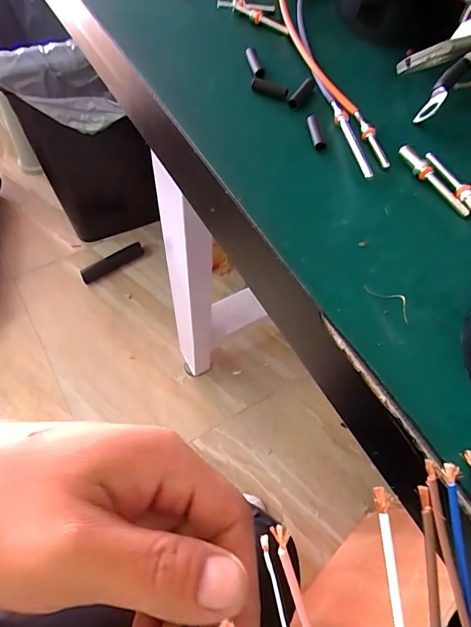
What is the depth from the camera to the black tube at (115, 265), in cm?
108.3
